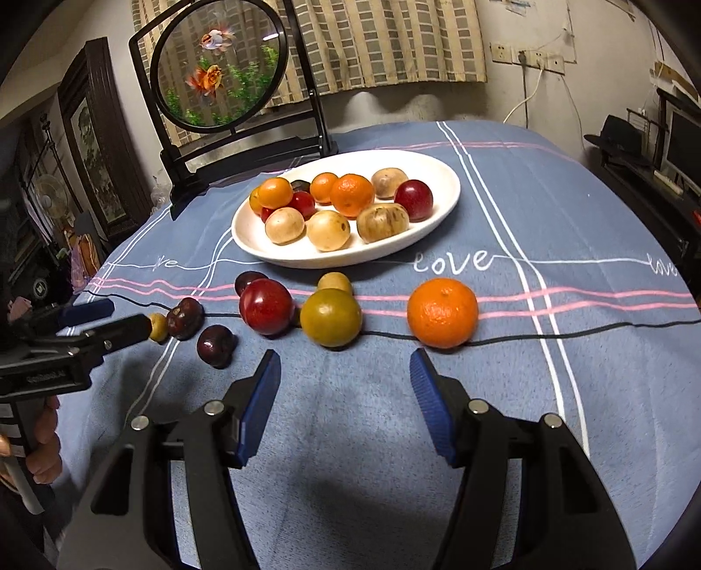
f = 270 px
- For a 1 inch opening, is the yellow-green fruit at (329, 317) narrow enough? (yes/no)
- No
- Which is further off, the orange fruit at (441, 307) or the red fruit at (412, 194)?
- The red fruit
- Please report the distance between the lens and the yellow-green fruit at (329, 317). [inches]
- 6.4 inches
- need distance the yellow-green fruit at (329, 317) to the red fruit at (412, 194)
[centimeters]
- 14.4 centimeters
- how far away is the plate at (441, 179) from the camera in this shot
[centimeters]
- 27.5 centimeters
